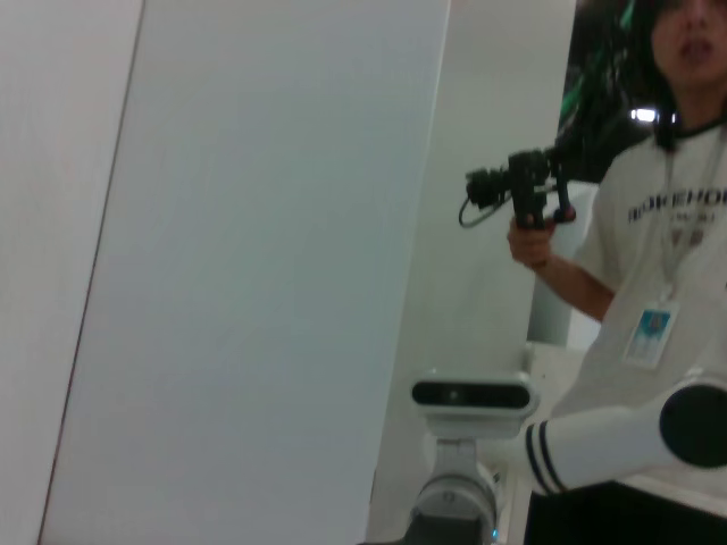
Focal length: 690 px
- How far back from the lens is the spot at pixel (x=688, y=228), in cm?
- roughly 101.0 cm
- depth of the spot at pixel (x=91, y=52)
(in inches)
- roughly 31.7 in
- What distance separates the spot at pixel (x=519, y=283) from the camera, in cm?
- roughly 185.4 cm
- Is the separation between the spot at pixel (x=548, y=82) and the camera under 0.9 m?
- no
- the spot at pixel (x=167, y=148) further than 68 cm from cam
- yes
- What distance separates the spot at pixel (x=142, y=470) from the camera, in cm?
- roughly 85.2 cm
